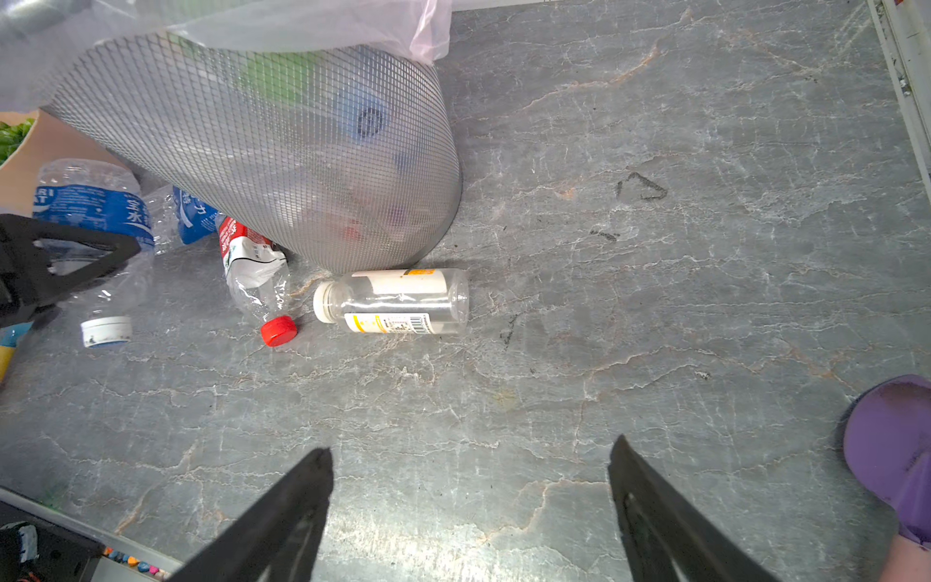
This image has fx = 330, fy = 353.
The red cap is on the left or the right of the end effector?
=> left
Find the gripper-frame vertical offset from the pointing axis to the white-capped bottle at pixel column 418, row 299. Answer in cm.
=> down by 5.8 cm
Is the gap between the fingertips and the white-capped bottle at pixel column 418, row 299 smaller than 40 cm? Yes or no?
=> yes
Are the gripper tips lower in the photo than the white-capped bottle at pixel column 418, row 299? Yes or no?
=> yes
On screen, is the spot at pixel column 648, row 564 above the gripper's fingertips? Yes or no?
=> no
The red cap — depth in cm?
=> 34.3 cm
